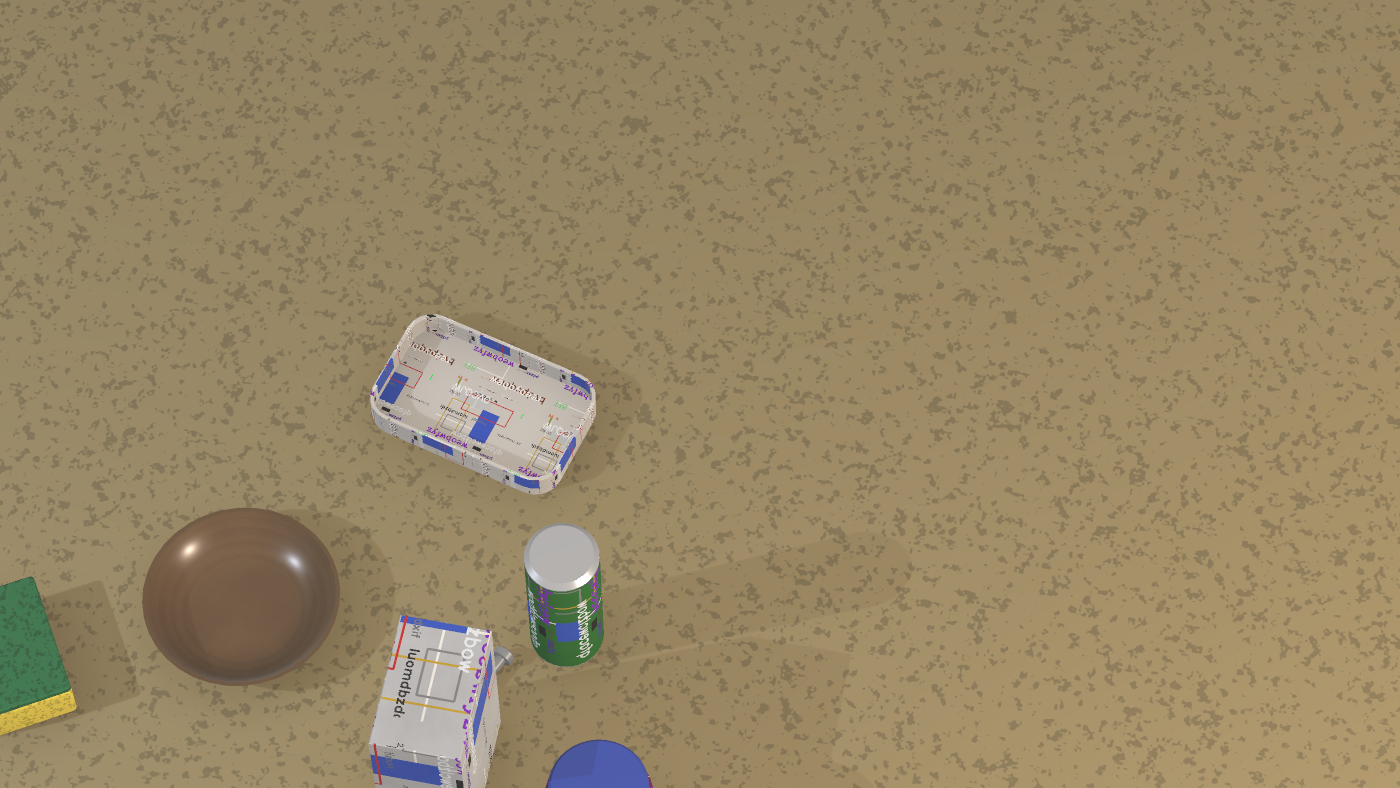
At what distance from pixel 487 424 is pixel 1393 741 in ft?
2.295

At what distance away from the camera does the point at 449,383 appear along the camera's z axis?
343.3cm

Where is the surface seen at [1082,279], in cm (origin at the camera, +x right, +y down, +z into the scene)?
(28.8, -8.6, 347.6)

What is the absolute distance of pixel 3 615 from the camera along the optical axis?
10.840 feet

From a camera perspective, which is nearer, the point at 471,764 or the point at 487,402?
the point at 471,764

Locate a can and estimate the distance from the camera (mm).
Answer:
(564, 594), 3216 mm

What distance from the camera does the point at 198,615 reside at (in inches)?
131.61

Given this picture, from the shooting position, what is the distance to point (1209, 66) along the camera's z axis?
11.695 feet

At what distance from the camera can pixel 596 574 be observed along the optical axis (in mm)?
3223

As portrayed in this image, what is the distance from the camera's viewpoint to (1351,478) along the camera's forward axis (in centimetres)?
339.6

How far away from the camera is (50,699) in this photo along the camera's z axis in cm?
328.2

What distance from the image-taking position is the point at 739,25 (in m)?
3.584

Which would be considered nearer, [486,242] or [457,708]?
[457,708]

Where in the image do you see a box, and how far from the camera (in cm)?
[436,708], 314.5 cm

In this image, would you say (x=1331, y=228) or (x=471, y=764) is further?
(x=1331, y=228)

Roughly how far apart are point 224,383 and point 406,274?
16.2 cm

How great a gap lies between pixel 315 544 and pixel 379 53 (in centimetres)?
43.8

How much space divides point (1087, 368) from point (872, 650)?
28.3cm

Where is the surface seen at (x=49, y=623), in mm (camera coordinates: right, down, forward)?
(-470, 166, 3345)
